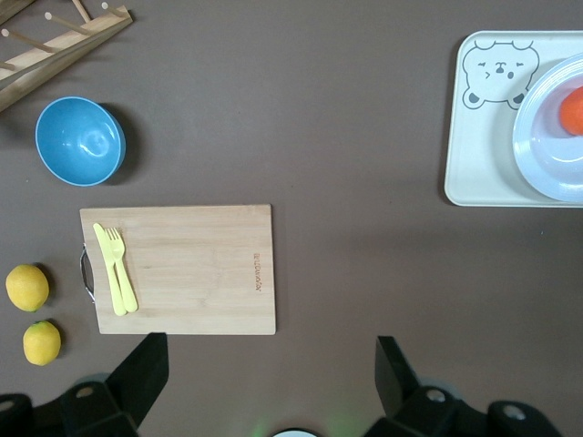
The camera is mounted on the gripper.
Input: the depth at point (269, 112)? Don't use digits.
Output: fifty-seven centimetres
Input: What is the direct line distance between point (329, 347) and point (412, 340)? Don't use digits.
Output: fifteen centimetres
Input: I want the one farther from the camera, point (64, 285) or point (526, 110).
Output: point (64, 285)
